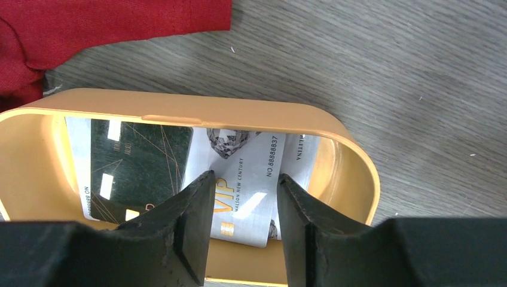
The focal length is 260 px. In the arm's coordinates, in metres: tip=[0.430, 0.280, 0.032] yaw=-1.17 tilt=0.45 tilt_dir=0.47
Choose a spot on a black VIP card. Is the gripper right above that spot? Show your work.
Black VIP card: at (140, 150)
Going straight down, the gripper lands at: (245, 178)
Gap right in the picture ≈ -0.059 m
Gap up in the picture ≈ 0.016 m
Picture right, in the arm's axes = (cos(yaw), sin(yaw)) = (cos(-1.17), sin(-1.17)) = (0.390, -0.921)
Picture up, in the arm's axes = (-sin(yaw), cos(yaw)) = (0.921, 0.390)
Move = gap right × picture right + gap up × picture up = -0.059 × (0.390, -0.921) + 0.016 × (0.921, 0.390) = (-0.008, 0.061) m
Target = tip + move = (0.430, 0.280) + (-0.008, 0.061) = (0.422, 0.341) m
Distance to move = √((-0.008)² + 0.061²) = 0.062 m
Lined up (within 0.02 m)? 0.062 ≥ 0.02, so no
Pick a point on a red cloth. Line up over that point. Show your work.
Red cloth: at (49, 28)
Going straight down, the gripper lands at: (245, 178)
Gap right in the picture ≈ -0.095 m
Gap up in the picture ≈ 0.079 m
Picture right, in the arm's axes = (cos(yaw), sin(yaw)) = (cos(-1.17), sin(-1.17)) = (0.390, -0.921)
Picture up, in the arm's axes = (-sin(yaw), cos(yaw)) = (0.921, 0.390)
Move = gap right × picture right + gap up × picture up = -0.095 × (0.390, -0.921) + 0.079 × (0.921, 0.390) = (0.036, 0.118) m
Target = tip + move = (0.430, 0.280) + (0.036, 0.118) = (0.466, 0.398) m
Distance to move = √(0.036² + 0.118²) = 0.123 m
Lined up before the move (within 0.02 m)? 0.123 ≥ 0.02, so no
